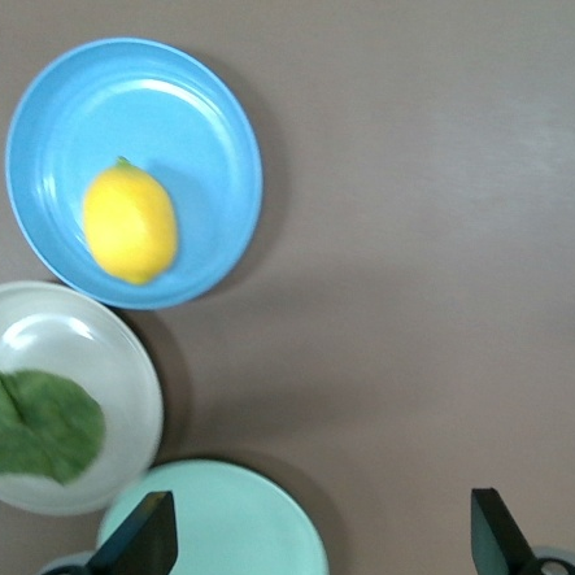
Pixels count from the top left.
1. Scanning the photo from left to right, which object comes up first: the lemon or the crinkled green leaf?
the crinkled green leaf
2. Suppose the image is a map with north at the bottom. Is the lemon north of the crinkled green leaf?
no
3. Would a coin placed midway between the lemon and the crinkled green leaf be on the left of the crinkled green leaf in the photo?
no
